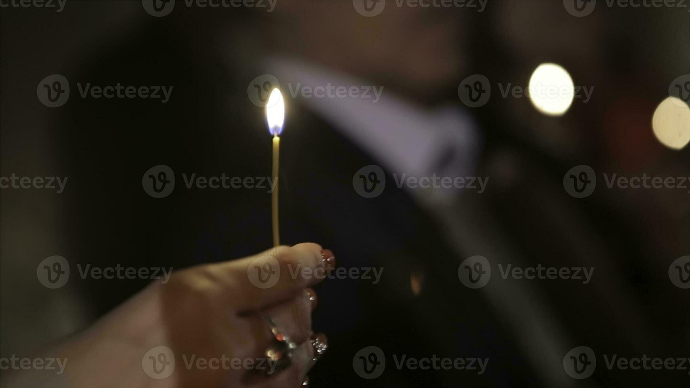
Q1. what is distance of the thin taper candle @ 275,131 to the camera
[cm] No need to be exact.
A1. Roughly 34 centimeters.

